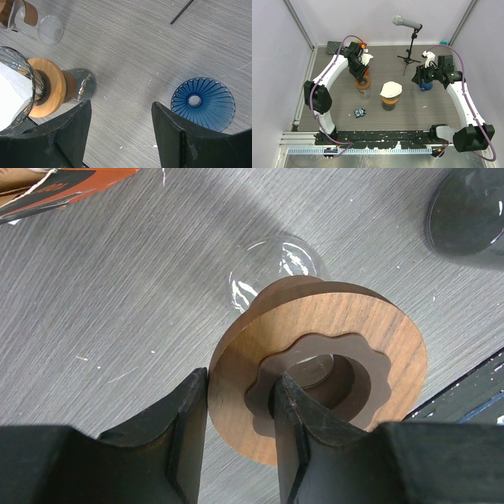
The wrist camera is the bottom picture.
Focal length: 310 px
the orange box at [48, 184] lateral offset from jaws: 7.0 centimeters to the left.
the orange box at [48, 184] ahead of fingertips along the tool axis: 3.5 centimeters.
